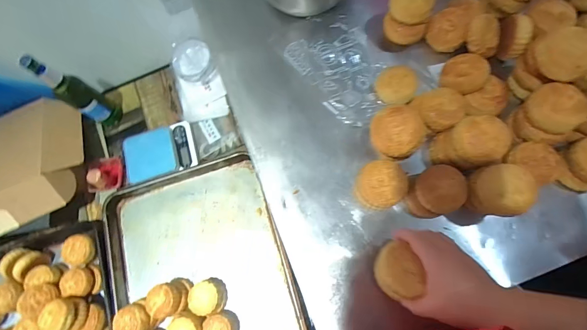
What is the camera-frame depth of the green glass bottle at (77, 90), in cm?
75.6
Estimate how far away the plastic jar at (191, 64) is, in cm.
84.4
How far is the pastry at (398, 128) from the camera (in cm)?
43.8
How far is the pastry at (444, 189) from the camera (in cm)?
46.4
